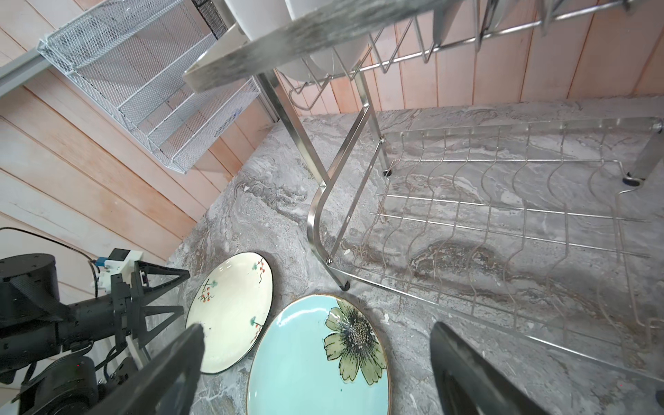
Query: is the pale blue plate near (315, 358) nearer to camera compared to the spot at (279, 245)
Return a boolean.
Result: True
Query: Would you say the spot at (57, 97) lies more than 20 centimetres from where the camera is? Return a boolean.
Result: True
